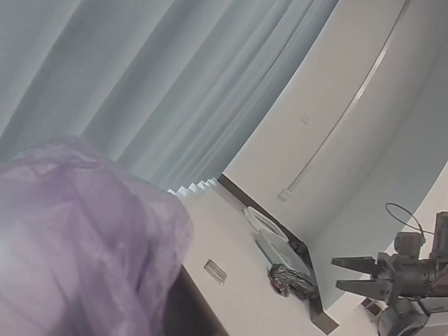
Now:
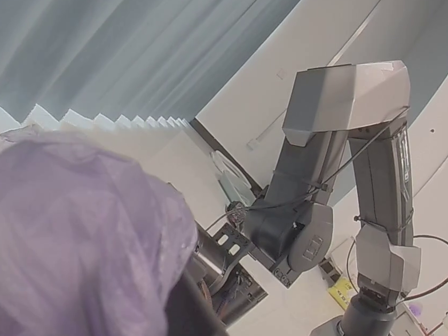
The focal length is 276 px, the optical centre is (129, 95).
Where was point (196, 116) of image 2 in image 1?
[223, 171]
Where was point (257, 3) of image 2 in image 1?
[278, 58]
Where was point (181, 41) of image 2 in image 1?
[210, 114]
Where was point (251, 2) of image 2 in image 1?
[273, 59]
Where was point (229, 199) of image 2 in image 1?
[270, 261]
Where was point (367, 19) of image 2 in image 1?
[383, 49]
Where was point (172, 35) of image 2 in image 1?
[202, 112]
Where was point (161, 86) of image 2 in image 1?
[191, 158]
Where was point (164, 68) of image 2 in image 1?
[194, 142]
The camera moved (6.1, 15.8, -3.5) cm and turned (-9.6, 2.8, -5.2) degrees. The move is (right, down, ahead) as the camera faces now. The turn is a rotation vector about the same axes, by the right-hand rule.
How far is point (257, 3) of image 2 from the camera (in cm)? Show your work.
Same point in image 1: (278, 58)
Lens distortion: too large to triangulate
Depth by eye ≈ 149.5 cm
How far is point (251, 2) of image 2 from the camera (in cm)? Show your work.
Same point in image 1: (273, 59)
Lens distortion: too large to triangulate
Depth by eye ≈ 142.7 cm
